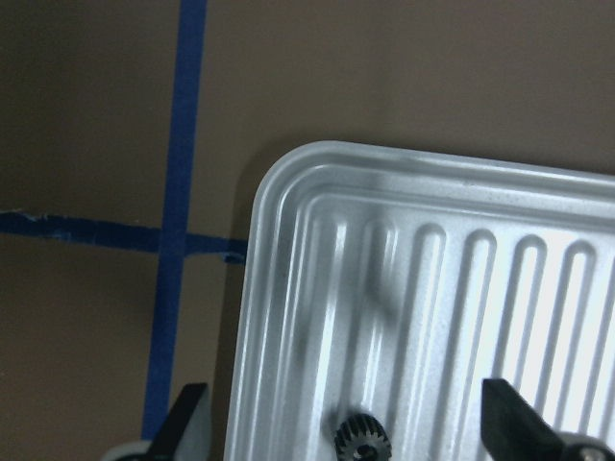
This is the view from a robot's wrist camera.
Tell me whether the ribbed metal tray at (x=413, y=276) is left or right of the end effector.
Right.
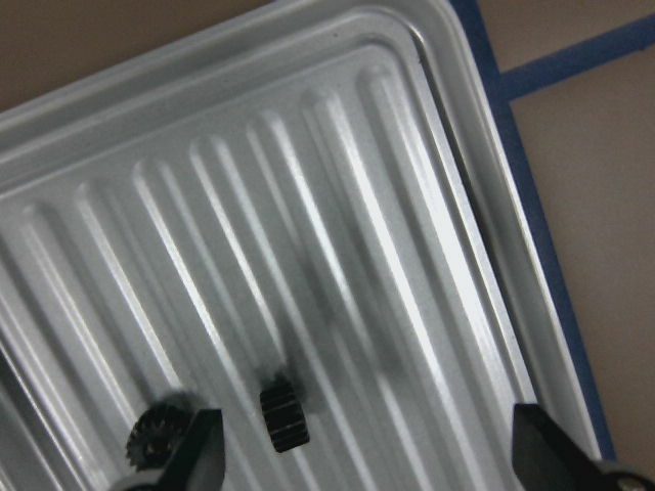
Tell me whether the ribbed metal tray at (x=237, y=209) is left or right of the end effector.
Left.
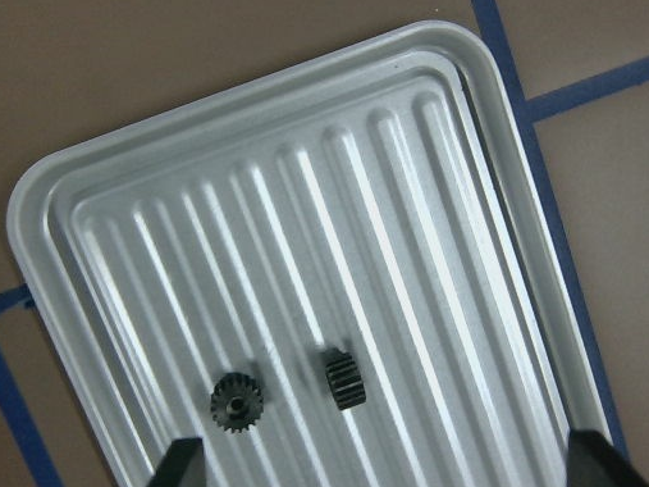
Tell me whether the ribbed metal tray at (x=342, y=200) is left or right of the end effector.
Left.
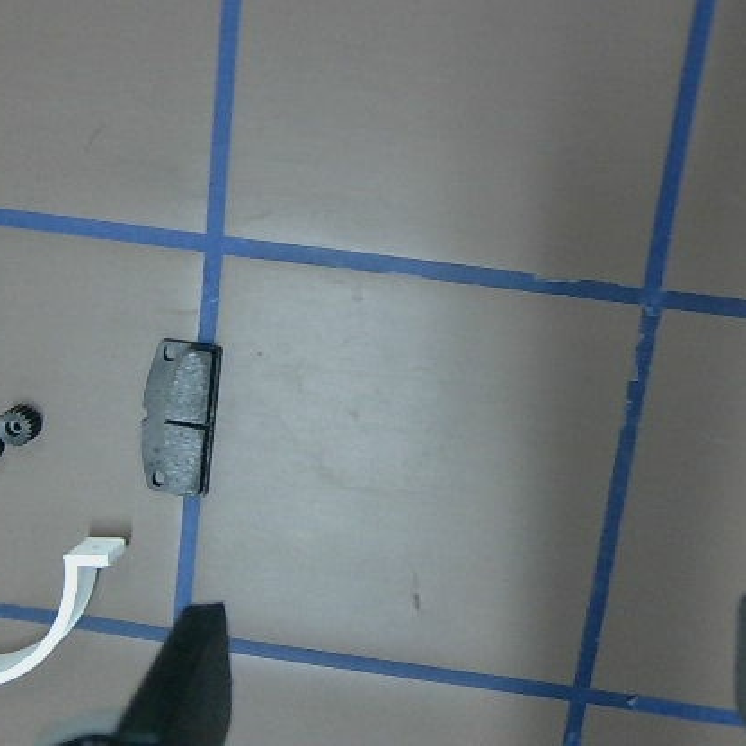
Tell me whether the small black bearing gear at (x=22, y=421) is left or right of the end effector.
Left.
